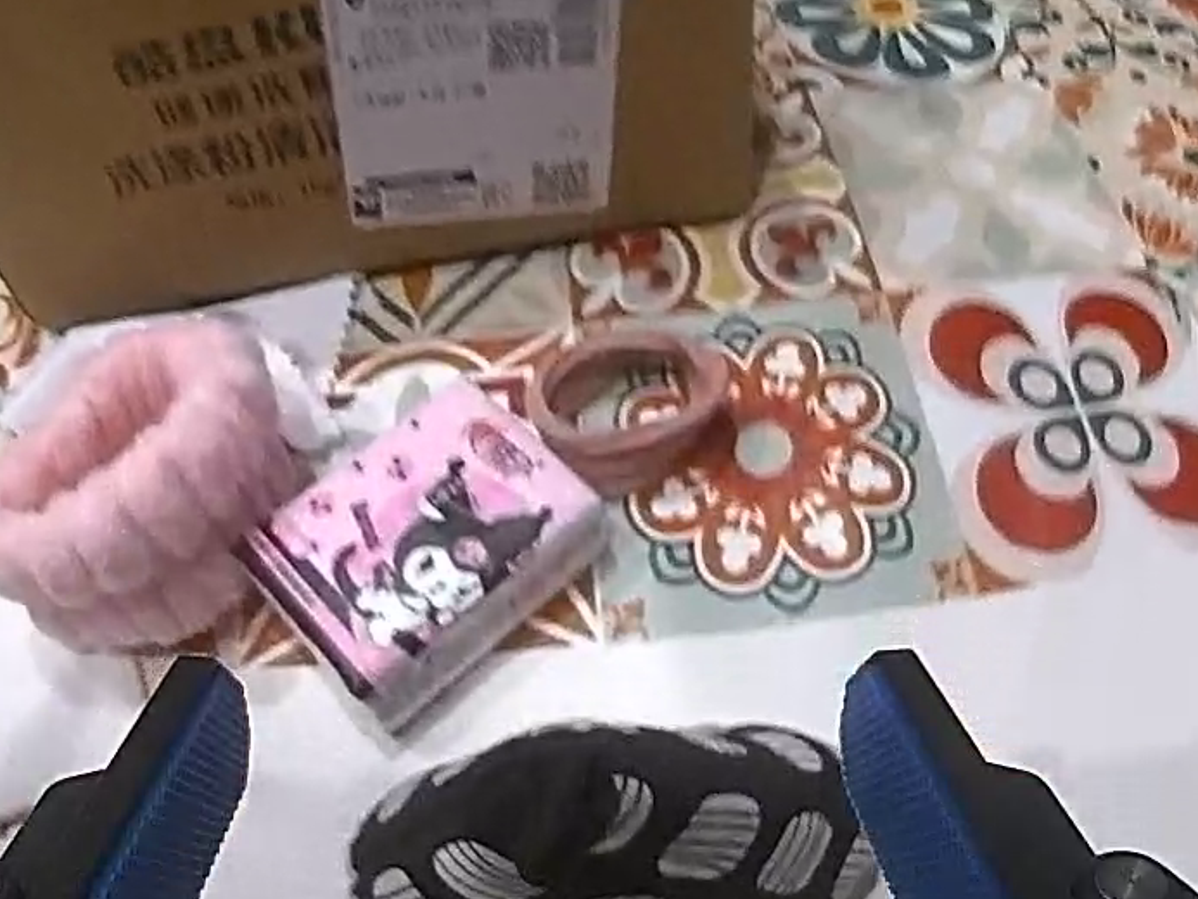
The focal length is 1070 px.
To slide the pink scrunchie away from the centre of the photo, which side of it should I push, left or right? Format: JSON
=> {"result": "right"}
Where, left or right, would the pink scrunchie be in a left-right mirrored copy of the picture? Format: JSON
=> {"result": "right"}
